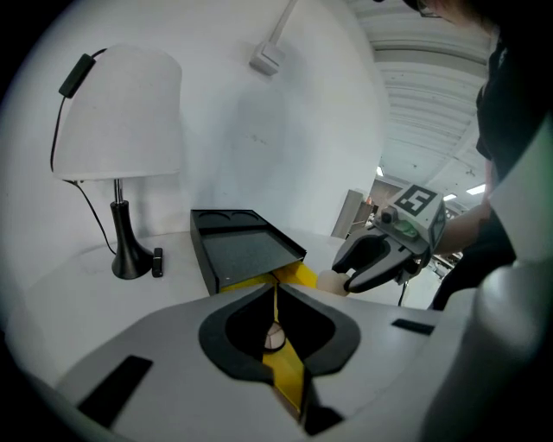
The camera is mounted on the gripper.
(1) Point to a small black switch.
Solution: x=157, y=262
(2) Assess if point x=288, y=241 is at a larger distance from the camera than point x=219, y=205.
Solution: No
(3) how far apart point x=387, y=216 and point x=314, y=307
Use cm. Just the number.
Solution: 19.0
